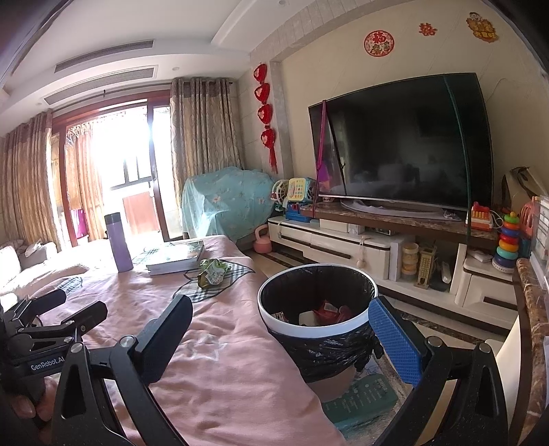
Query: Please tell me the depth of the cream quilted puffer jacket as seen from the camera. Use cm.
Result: not found
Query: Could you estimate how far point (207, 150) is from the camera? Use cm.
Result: 245.8 cm
